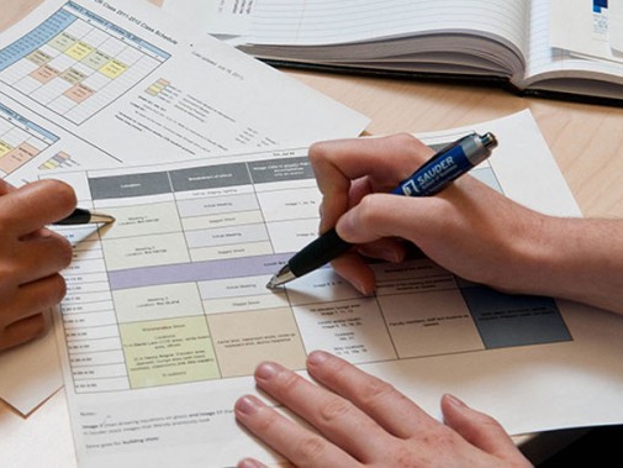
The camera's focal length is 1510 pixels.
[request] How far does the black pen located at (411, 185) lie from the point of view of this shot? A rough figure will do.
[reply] Roughly 71 centimeters.
